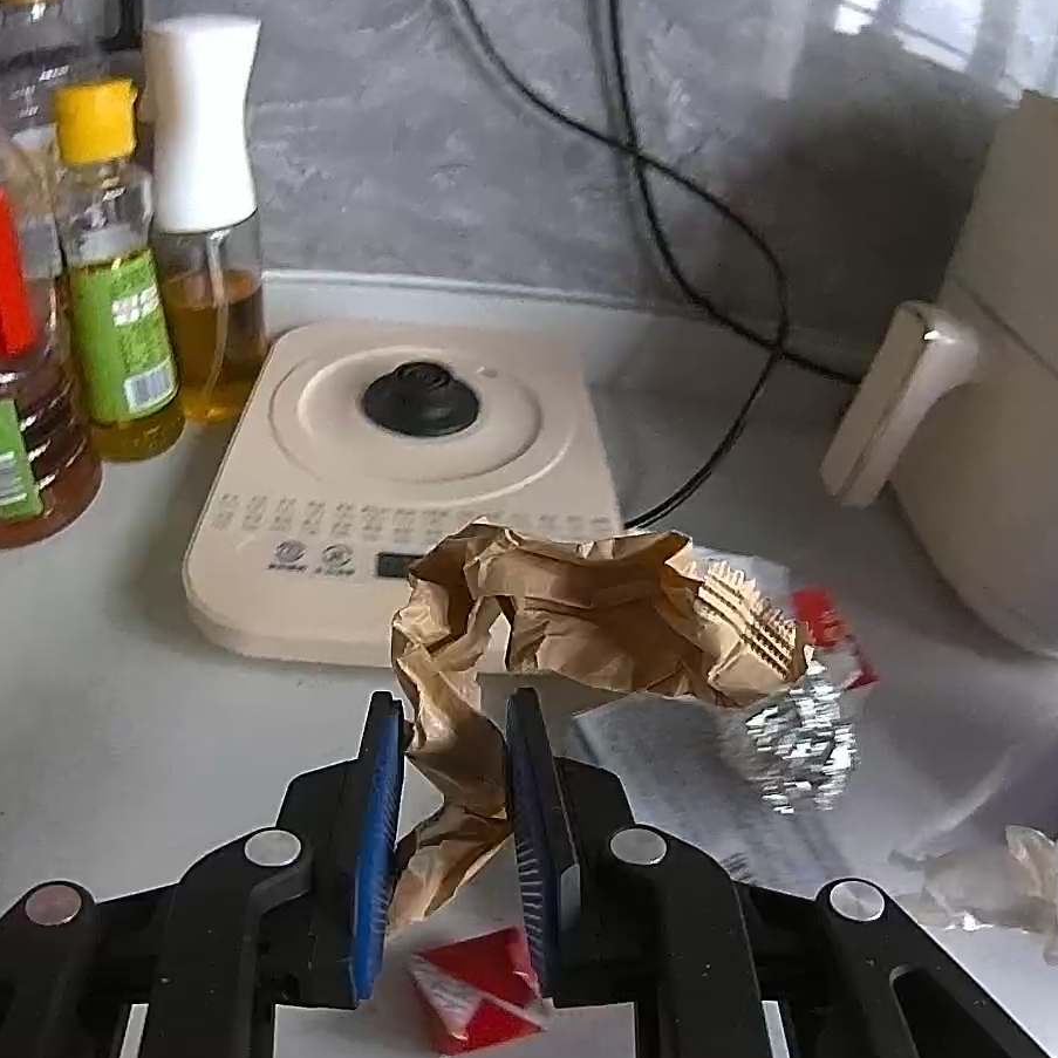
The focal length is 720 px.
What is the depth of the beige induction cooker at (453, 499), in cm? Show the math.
Physical size ≈ 17.1 cm
Edges: (212, 486), (620, 509)
Size in the image = √((620 - 212)² + (509 - 486)²) = 409 px
Distance = focal length × physical size / size in the image = 720 × 17.1 / 409 = 30.1 cm
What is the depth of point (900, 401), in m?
0.277
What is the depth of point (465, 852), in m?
0.113
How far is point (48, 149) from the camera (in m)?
0.241
